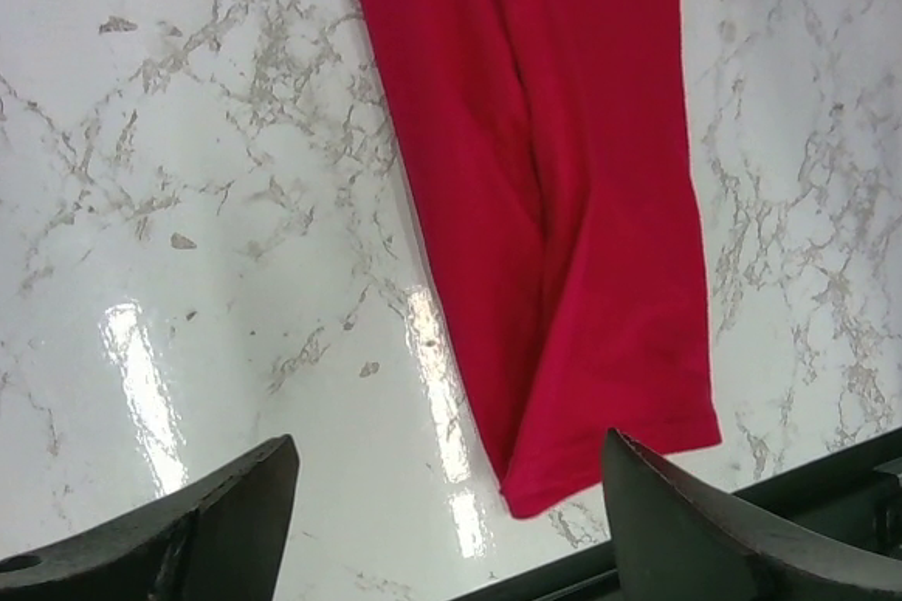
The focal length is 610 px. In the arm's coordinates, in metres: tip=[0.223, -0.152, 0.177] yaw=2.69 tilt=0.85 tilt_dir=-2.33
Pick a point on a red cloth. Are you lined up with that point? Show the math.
Red cloth: pixel (538, 109)
Spot straight below the gripper: (342, 388)
Error right in the picture ~ 0.097 m
Error up in the picture ~ 0.140 m
Picture right, in the arm's axes = (cos(yaw), sin(yaw)) = (cos(2.69), sin(2.69)) = (-0.900, 0.436)
Picture up, in the arm's axes = (-sin(yaw), cos(yaw)) = (-0.436, -0.900)
Move = error right * picture right + error up * picture up = 0.097 * (-0.900, 0.436) + 0.140 * (-0.436, -0.900) = (-0.148, -0.084) m
New position = tip + move = (0.223, -0.152) + (-0.148, -0.084) = (0.075, -0.236) m
Distance to move = sqrt((-0.148)**2 + (-0.084)**2) = 0.170 m
Lined up (within 0.02 m)? 0.170 >= 0.02, so no
